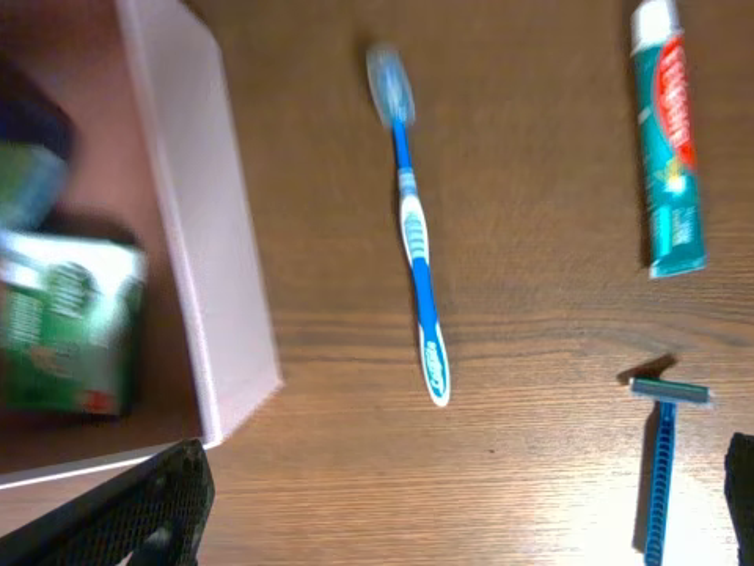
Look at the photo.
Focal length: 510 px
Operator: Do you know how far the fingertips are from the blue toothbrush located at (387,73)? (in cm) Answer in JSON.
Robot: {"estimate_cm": 22.0}
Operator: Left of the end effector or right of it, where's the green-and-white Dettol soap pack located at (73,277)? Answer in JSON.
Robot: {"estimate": "left"}
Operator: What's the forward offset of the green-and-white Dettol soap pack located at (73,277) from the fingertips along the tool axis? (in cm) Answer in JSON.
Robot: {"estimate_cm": 15.3}
